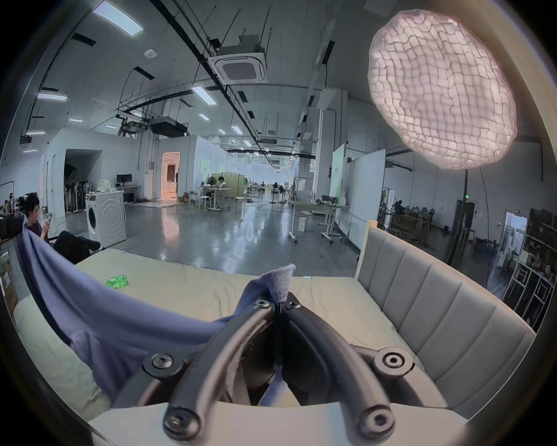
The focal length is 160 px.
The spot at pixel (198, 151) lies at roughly 619 cm from the camera.
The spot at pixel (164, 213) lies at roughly 436 cm from the camera.
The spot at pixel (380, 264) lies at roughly 73 cm from the camera.
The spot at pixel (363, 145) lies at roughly 639 cm from the camera.
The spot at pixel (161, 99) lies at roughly 333 cm from the camera.
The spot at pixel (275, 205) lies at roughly 699 cm from the camera.
